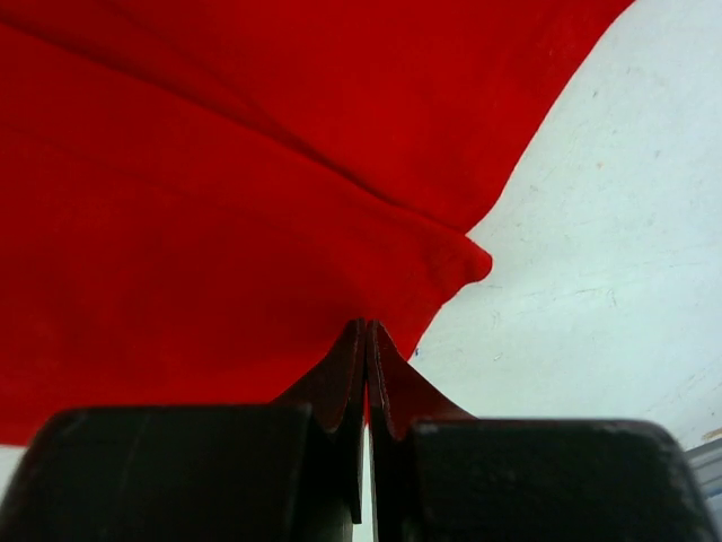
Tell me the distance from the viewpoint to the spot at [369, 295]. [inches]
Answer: The camera is 6.2 in from the spot at [369, 295].
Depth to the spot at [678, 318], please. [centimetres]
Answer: Estimated at 23.5 cm.
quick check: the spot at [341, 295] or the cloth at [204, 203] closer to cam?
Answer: The cloth at [204, 203], I think.
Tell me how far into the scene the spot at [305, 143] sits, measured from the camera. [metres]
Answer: It's roughly 0.127 m from the lens.
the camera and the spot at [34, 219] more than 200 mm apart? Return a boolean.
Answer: false
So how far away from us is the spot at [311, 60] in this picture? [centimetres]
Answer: Approximately 11.6 cm.
